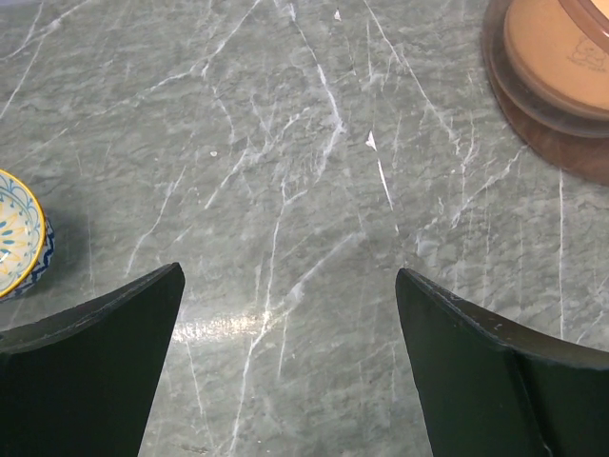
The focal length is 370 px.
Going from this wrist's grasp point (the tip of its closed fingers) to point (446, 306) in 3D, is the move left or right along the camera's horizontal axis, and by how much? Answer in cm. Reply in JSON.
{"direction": "right", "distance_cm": 4.5}

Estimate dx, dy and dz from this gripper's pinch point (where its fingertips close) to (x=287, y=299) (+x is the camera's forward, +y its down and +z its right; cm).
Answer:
(21.2, 4.9, -0.9)

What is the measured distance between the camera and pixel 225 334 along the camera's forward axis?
34.9 cm

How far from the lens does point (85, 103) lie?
439 millimetres

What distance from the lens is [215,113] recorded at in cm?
43.4

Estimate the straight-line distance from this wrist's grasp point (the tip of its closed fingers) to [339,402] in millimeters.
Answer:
229

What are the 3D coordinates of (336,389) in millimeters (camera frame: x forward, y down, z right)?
(333, 143, 30)

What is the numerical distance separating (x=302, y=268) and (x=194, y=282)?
107 mm

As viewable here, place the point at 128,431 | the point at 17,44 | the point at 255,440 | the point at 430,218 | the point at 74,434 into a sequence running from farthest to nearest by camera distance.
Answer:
the point at 17,44
the point at 430,218
the point at 255,440
the point at 128,431
the point at 74,434

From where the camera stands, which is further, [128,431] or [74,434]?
[128,431]

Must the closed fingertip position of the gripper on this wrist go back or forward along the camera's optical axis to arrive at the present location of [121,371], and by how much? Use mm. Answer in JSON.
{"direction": "back", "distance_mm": 48}

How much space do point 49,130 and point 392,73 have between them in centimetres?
41.1

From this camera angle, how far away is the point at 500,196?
39.9 centimetres

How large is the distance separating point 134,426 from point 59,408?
1.54 inches

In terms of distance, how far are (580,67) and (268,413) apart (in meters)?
0.49

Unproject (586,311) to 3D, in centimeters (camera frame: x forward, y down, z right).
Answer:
(35.7, 7.8, 27.5)

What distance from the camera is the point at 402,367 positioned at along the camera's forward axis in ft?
1.12

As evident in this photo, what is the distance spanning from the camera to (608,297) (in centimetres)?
36.2

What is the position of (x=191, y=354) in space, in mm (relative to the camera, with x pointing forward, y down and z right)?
(343, 114, -103)

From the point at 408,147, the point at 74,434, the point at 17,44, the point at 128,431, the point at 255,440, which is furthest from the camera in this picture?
the point at 17,44

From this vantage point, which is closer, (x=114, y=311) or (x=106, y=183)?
(x=114, y=311)

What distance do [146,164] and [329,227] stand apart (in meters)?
0.21

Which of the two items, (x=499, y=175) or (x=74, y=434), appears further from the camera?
(x=499, y=175)

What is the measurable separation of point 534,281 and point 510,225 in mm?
61

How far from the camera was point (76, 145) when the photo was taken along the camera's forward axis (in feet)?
1.38

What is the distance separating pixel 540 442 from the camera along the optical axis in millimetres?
63

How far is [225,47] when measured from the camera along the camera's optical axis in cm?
46.8
